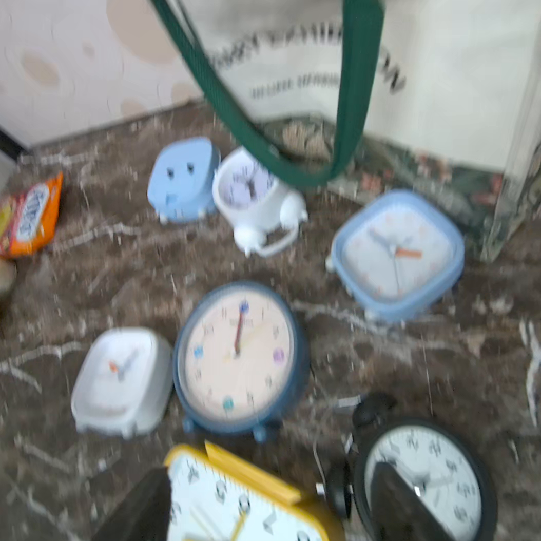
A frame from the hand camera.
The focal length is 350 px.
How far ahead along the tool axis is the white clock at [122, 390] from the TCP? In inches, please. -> About 7.7in.
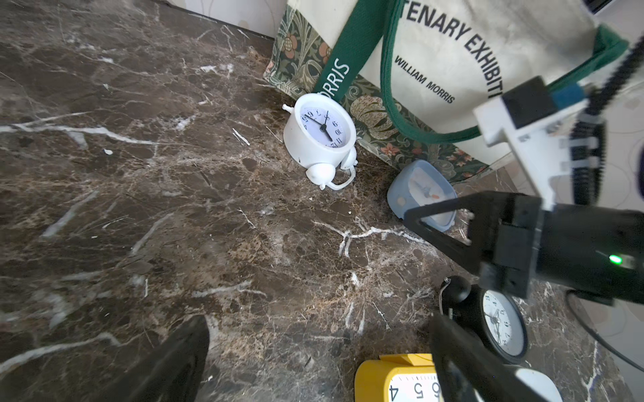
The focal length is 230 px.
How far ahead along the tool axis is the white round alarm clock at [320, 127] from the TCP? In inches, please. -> About 9.1in.
